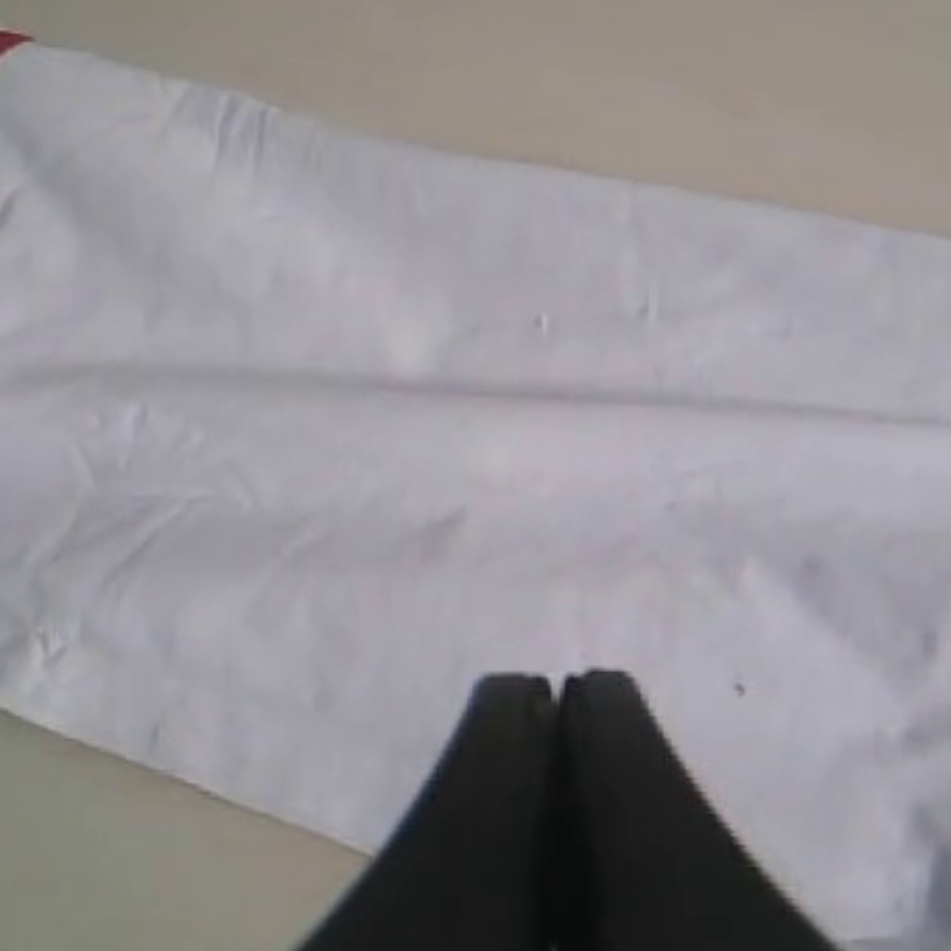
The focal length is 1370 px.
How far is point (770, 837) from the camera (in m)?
0.373
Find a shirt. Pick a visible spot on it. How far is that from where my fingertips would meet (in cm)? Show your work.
Where the fingertips would meet: pixel (564, 780), depth ≈ 12.0 cm
Shirt: pixel (496, 448), depth ≈ 42.3 cm
Ahead = object depth − fingertip depth = 42.3 − 12.0 = 30.3 cm
Right of the fingertips ≈ -1.7 cm
Down from the fingertips ≈ -1.6 cm
Straight-line distance = √(ahead² + right² + down²) = √(30.3² + (-1.7)² + (-1.6)²) = 30.4 cm
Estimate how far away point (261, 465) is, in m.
0.431
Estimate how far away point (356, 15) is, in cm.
49.9
